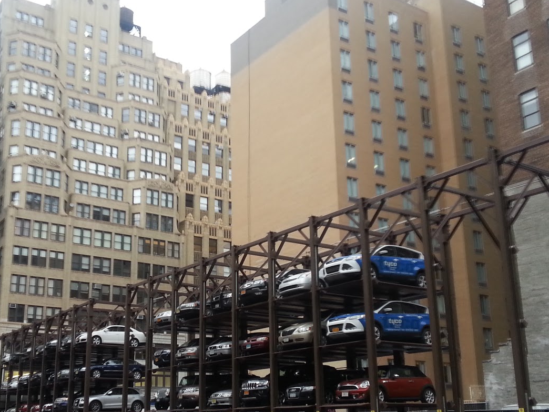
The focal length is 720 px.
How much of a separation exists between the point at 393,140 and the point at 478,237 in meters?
10.8

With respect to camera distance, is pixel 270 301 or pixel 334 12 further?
pixel 334 12

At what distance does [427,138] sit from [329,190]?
12995 mm

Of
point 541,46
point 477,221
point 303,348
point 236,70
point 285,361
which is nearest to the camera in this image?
point 303,348

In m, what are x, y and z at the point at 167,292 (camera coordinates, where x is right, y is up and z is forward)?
(-5.81, -4.69, 38.52)

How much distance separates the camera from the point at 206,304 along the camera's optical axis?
31.4 m

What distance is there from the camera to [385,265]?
80.7 ft

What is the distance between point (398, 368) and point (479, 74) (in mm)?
51174

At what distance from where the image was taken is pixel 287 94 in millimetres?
64967

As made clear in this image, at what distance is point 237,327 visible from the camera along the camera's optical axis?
2883cm

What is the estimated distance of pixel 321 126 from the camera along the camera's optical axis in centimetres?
6036

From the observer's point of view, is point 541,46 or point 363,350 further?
point 541,46

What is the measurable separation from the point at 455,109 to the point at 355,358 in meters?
41.9

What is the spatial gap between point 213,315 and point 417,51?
147 feet

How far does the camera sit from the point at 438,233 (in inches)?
1010

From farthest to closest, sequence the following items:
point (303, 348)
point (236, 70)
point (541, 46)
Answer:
1. point (236, 70)
2. point (541, 46)
3. point (303, 348)

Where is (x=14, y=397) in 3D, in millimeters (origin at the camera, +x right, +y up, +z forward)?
(-23514, -17356, 62896)

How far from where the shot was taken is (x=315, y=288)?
2516 centimetres

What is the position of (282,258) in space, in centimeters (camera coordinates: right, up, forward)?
(30, -210, 2867)

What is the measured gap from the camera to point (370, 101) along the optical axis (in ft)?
205

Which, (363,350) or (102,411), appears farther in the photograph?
(102,411)

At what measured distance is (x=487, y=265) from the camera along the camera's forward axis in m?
60.6

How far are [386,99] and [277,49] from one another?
1143 cm
